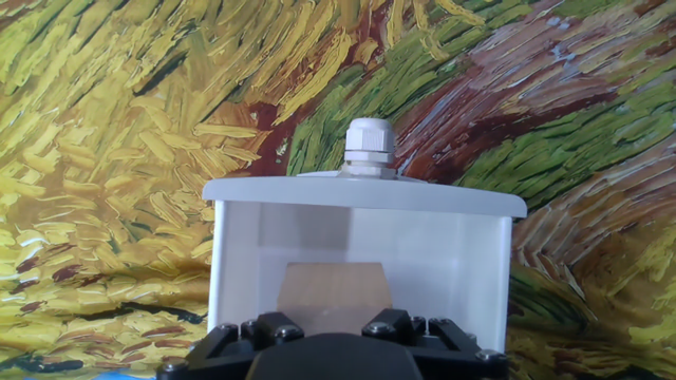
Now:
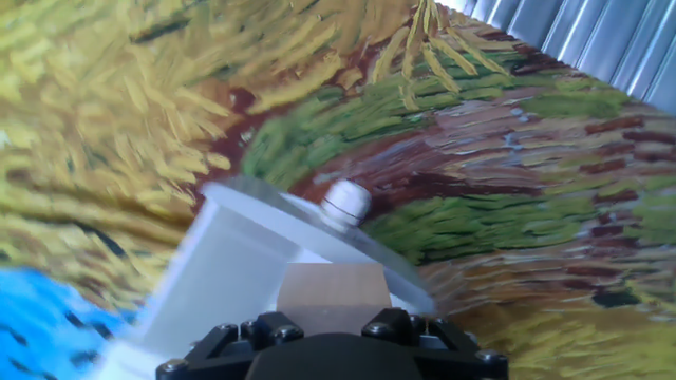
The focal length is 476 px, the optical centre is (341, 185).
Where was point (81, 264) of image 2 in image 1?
[159, 346]
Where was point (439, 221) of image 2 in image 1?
[519, 165]
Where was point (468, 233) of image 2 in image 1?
[556, 167]
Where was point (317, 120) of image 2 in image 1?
[348, 107]
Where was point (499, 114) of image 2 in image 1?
[536, 30]
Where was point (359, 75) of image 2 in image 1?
[374, 44]
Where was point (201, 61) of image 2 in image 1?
[210, 90]
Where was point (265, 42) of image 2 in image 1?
[268, 47]
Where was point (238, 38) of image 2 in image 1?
[239, 53]
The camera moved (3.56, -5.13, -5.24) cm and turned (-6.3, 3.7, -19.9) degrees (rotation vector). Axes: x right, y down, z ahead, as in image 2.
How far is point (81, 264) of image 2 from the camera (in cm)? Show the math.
In image 1: (159, 346)
Lens distortion: small
Without the rotation = (159, 346) rotated by (6.3, -3.7, 19.9) degrees = (92, 218)
Parallax in y = 218 - 264 = -46 px
Pixels from centre = 218 - 185 = 33 px
Depth = (focal length * move down - pixels from centre * move ahead) / parallax = (476 * (-5.13) - 33 * (-5.24)) / (-46) = (-2441.88 - (-172.92)) / (-46) = -2268.96 / (-46) = 49.3 cm
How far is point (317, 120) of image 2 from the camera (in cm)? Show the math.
In image 1: (348, 107)
Lens distortion: small
Without the rotation = (348, 107) rotated by (6.3, -3.7, 19.9) degrees = (354, 55)
Parallax in y = 55 - 120 = -65 px
Pixels from centre = 55 - 185 = -130 px
Depth = (focal length * move down - pixels from centre * move ahead) / parallax = (476 * (-5.13) - (-130) * (-5.24)) / (-65) = (-2441.88 - 681.2) / (-65) = -3123.08 / (-65) = 48.0 cm
